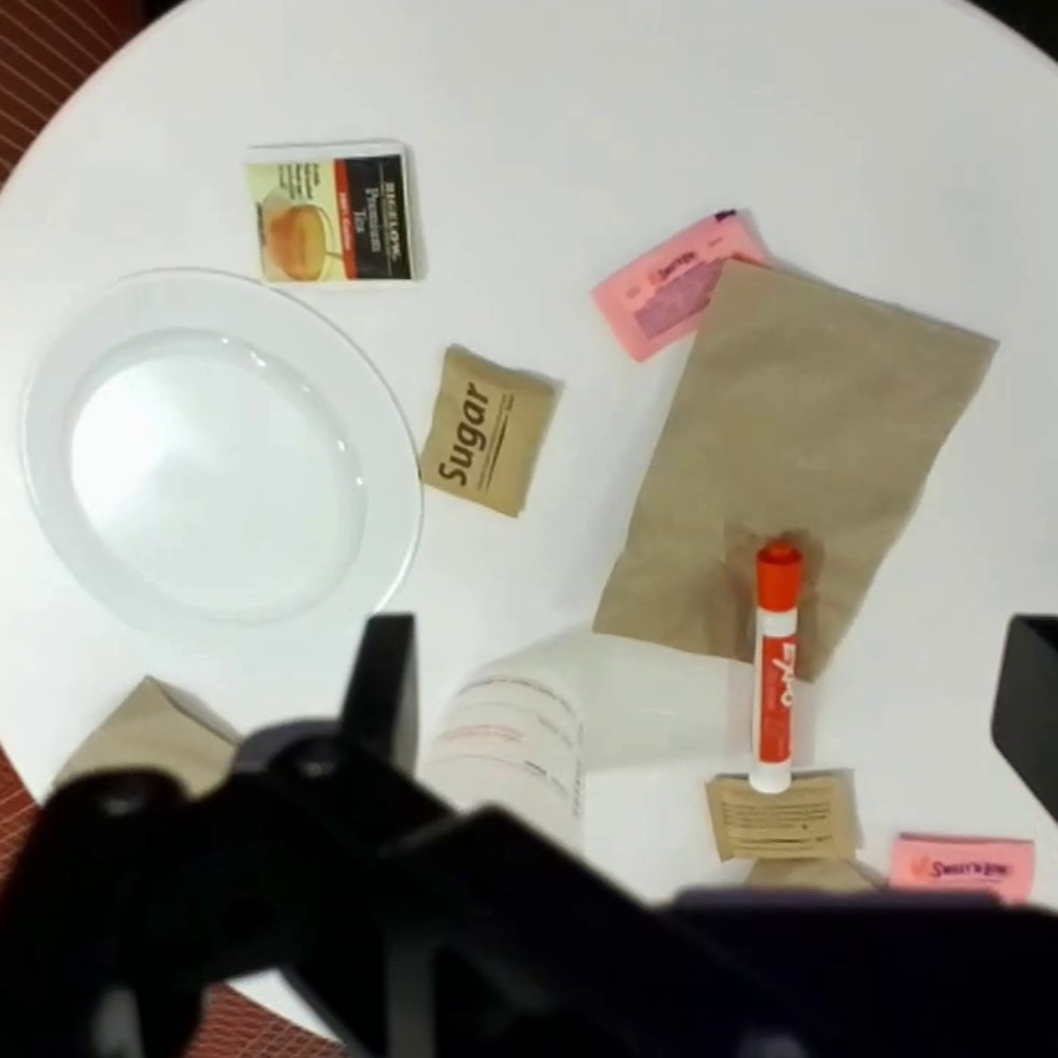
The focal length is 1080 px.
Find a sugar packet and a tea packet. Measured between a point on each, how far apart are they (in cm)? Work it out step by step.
Sugar packet: pixel (490, 431), depth ≈ 44.4 cm
Tea packet: pixel (332, 213), depth ≈ 41.7 cm
Offset in the image plane ≈ 10.2 cm
Depth offset = 44.4 − 41.7 = 2.7 cm
Total distance = √(offset in the image plane² + depth offset²) = √(10.2² + 2.7²) = 10.6 cm
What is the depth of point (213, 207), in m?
0.425
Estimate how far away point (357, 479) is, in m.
0.465
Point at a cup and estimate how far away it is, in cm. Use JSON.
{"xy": [516, 728], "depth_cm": 44.6}
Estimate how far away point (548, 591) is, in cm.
47.8
